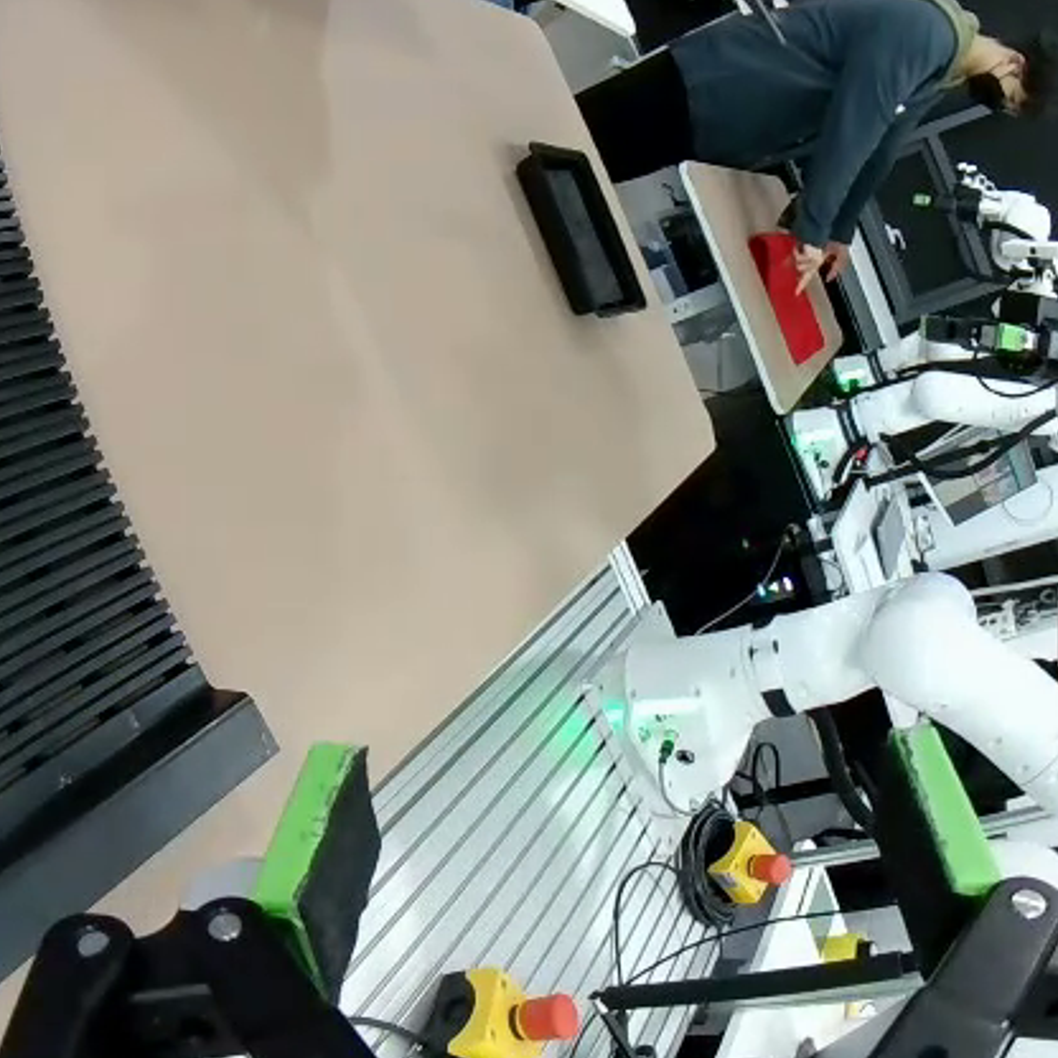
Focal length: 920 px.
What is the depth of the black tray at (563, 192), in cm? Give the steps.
Actual span ≈ 18.7 cm
Edges: (545, 146), (613, 313)
Apparent span = √((613 − 545)² + (313 − 146)²) = 180 px
Depth = focal length × actual span ÷ apparent span = 920 × 18.7 ÷ 180 = 95.6 cm
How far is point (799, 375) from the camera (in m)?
2.247
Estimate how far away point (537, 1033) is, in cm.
60.7
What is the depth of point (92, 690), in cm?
31.7
